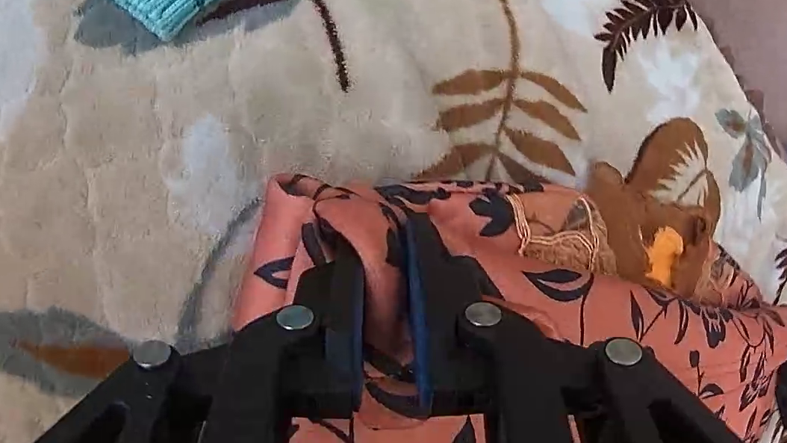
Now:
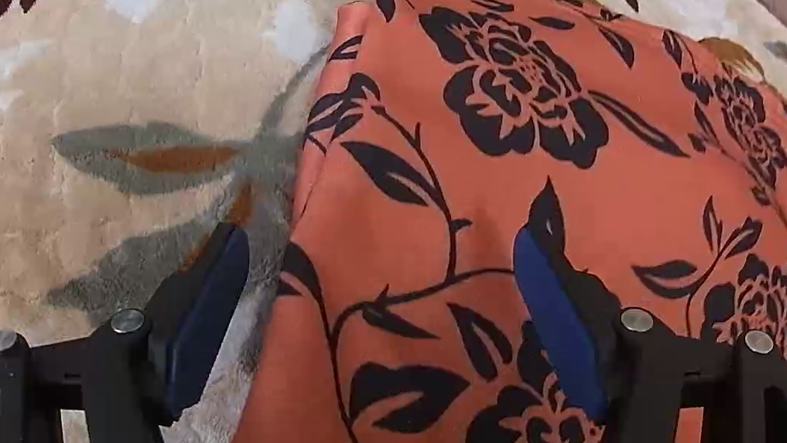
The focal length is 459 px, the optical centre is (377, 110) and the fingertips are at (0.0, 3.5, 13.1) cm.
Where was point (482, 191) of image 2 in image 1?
out of view
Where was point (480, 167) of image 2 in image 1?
[409, 437]
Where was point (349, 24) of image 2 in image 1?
[279, 229]
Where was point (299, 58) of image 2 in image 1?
[215, 228]
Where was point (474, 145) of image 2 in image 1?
[401, 417]
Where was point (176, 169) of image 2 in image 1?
[94, 370]
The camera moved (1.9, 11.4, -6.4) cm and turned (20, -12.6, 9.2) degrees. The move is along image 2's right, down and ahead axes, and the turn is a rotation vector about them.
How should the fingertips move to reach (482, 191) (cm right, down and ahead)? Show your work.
Same point in image 1: out of view, so can't triangulate
Estimated depth ~ 14.1 cm
Right of the camera = (x - centre x) * depth / focal length = (482 - 377) * 14.1 / 459 = 3.2 cm
Down from the camera = (y - centre y) * depth / focal length = (191 - 110) * 14.1 / 459 = 2.5 cm
From the fingertips = (right, down, depth) - fingertips = (3.2, 2.5, 14.1) - (0.0, 3.5, 13.1) = (3.2, -1.0, 1.0) cm
Is that point where the fingertips would close? maybe
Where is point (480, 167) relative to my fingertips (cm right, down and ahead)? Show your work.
Same point in image 1: (409, 437)
Lens distortion: too large to triangulate
Estimated depth ~ 14.5 cm
Right of the camera = (x - centre x) * depth / focal length = (480 - 377) * 14.5 / 459 = 3.3 cm
Down from the camera = (y - centre y) * depth / focal length = (167 - 110) * 14.5 / 459 = 1.8 cm
From the fingertips = (right, down, depth) - fingertips = (3.3, 1.8, 14.5) - (0.0, 3.5, 13.1) = (3.3, -1.7, 1.4) cm
Is that point where the fingertips would close? no
